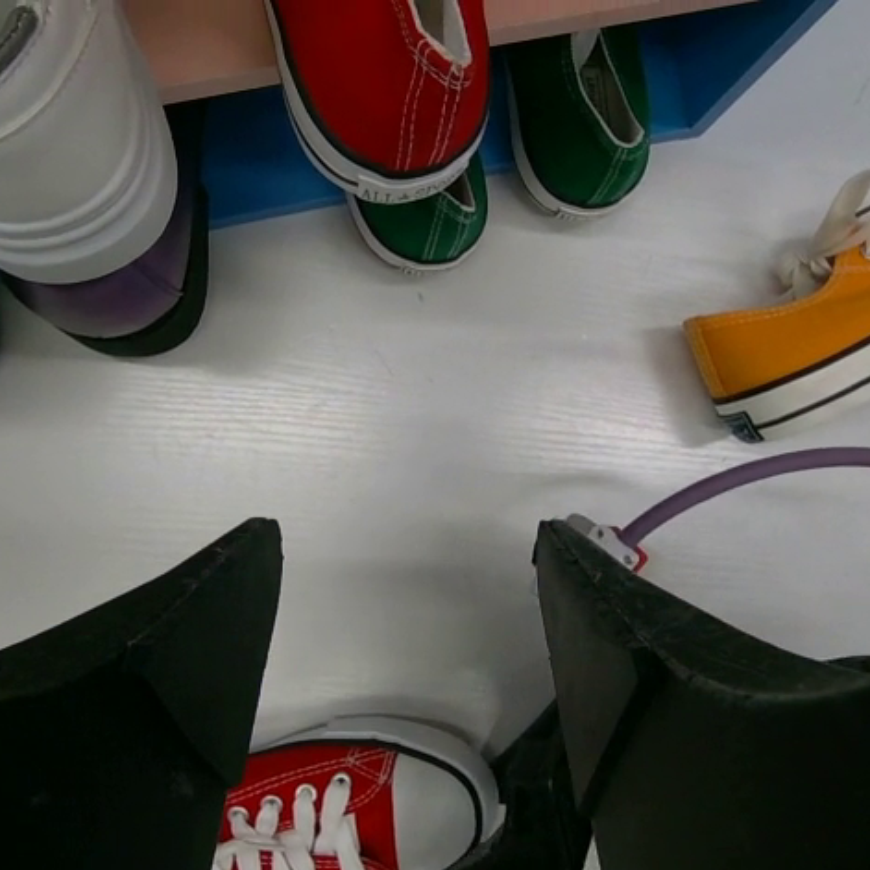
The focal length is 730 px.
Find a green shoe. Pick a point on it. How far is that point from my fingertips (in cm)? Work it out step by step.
Where the fingertips would meet: pixel (407, 532), depth ≈ 14.9 cm
Green shoe: pixel (580, 87), depth ≈ 32.0 cm
Ahead = object depth - fingertip depth = 32.0 - 14.9 = 17.1 cm
Right of the fingertips ≈ 7.1 cm
Down from the fingertips ≈ -18.0 cm
Distance = √(ahead² + right² + down²) = √(17.1² + 7.1² + (-18.0)²) = 25.8 cm
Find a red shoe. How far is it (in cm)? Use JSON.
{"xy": [379, 802], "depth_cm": 33.5}
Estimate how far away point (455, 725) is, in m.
0.383
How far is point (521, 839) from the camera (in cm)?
26.7
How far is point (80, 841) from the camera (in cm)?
6.9
